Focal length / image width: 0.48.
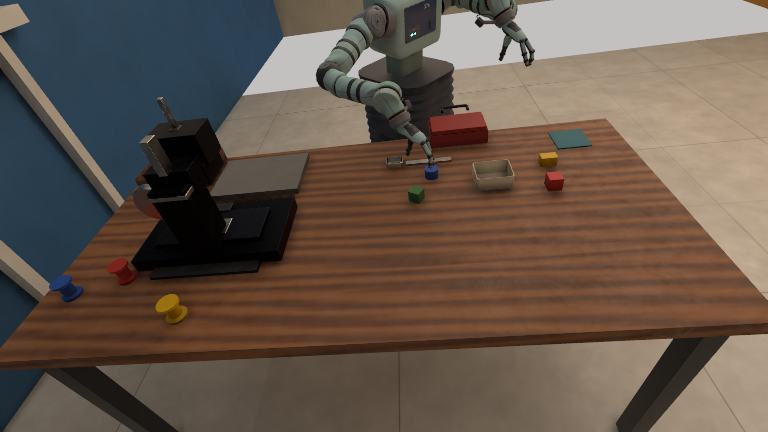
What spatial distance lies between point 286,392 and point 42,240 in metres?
1.473

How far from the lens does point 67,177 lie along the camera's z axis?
2.079m

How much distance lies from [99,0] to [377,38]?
2152 mm

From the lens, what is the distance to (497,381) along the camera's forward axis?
155.4 centimetres

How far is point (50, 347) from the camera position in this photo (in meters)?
1.004

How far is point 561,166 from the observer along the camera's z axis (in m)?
1.297

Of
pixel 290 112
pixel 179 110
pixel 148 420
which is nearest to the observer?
pixel 148 420

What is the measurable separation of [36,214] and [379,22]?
75.62 inches

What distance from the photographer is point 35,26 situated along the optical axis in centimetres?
197.2

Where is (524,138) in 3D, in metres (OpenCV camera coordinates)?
(0.538, -0.297, 1.457)

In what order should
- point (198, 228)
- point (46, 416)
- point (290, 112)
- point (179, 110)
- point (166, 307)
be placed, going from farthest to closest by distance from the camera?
point (290, 112) > point (179, 110) > point (46, 416) > point (198, 228) > point (166, 307)

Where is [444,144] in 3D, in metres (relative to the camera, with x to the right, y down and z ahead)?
(0.235, -0.277, 1.476)

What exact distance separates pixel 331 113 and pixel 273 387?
2.630m

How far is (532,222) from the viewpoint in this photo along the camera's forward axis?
111.6 cm

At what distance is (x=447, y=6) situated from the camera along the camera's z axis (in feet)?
5.217

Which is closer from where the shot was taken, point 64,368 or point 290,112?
point 64,368

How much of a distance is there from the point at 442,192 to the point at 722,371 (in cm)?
131.9

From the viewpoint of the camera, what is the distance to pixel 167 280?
1.134 metres

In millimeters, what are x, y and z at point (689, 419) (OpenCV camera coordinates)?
(1097, 730, 1366)

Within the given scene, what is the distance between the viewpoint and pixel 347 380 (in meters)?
1.640

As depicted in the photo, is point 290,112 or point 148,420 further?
point 290,112

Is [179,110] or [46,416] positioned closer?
[46,416]

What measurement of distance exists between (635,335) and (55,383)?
2.400 metres
